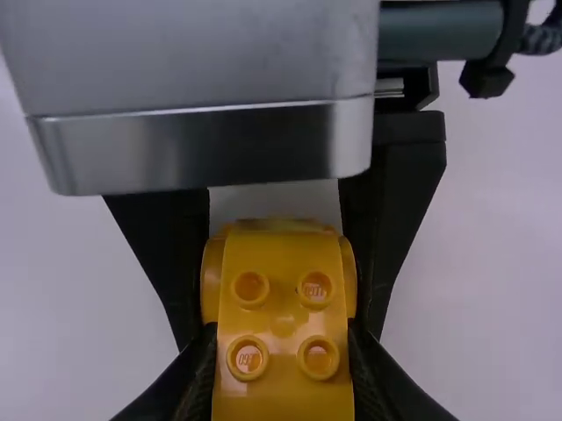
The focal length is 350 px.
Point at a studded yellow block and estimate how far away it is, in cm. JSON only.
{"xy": [283, 352], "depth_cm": 8.3}
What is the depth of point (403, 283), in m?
0.15
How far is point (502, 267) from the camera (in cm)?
15.5
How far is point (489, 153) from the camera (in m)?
0.19
